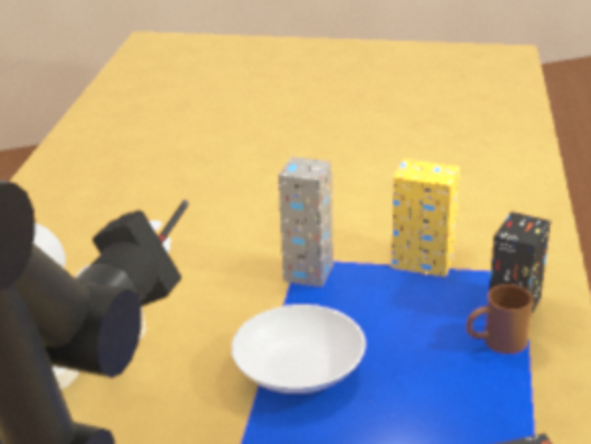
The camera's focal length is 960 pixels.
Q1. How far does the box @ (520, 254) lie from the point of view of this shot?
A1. 4.7 ft.

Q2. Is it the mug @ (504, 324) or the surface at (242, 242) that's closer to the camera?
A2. The mug @ (504, 324).

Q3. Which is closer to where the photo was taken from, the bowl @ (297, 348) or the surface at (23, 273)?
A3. The surface at (23, 273).

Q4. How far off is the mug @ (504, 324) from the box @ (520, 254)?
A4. 0.4 ft.

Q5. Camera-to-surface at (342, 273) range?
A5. 5.4 ft.

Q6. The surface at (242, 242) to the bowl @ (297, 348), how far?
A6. 1.1 ft.

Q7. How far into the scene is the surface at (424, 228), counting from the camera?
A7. 5.2 ft.

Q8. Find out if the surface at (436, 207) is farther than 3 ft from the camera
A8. Yes.

